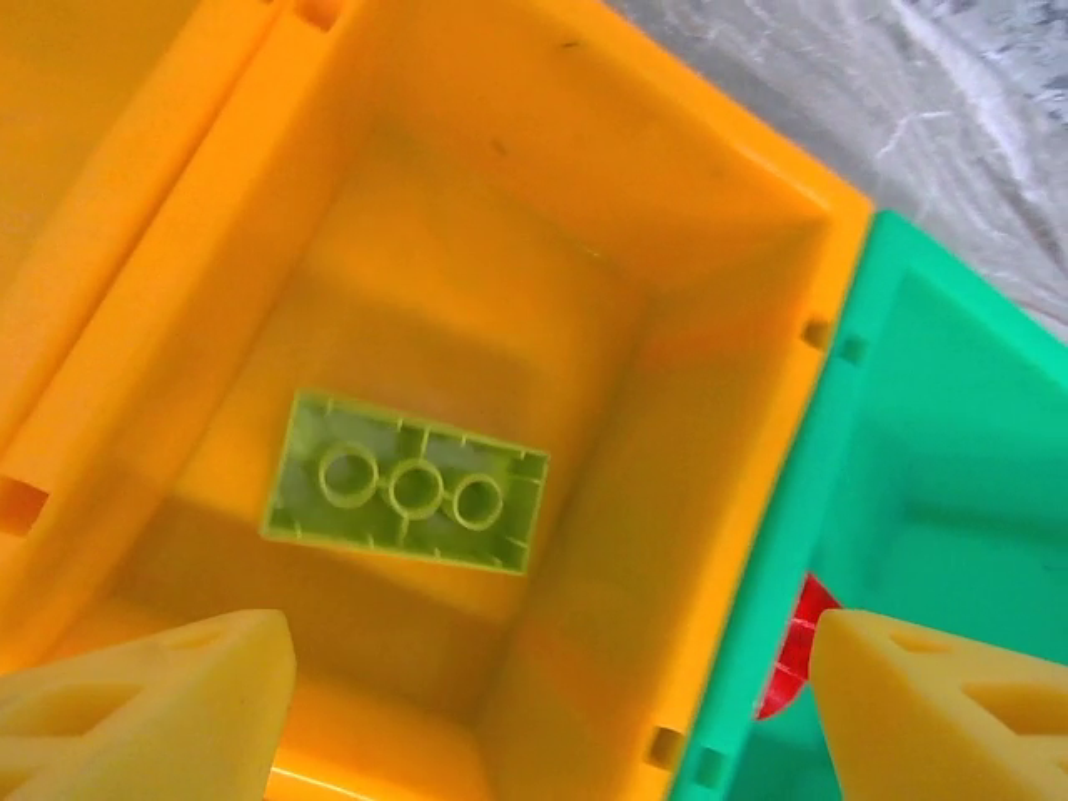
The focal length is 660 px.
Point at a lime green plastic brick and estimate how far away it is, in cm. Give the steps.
Pixel: (372, 479)
Opposite edges: (280, 463), (534, 519)
Span in the image = √((534 - 280)² + (519 - 463)²) = 260 px
Actual span ≈ 6.2 cm
Depth = focal length · actual span / span in the image = 660 · 6.2 / 260 = 15.7 cm
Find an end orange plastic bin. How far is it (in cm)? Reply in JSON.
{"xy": [476, 216], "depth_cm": 19.0}
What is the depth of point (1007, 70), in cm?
27.6
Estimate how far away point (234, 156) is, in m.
0.102
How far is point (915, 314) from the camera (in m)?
0.159
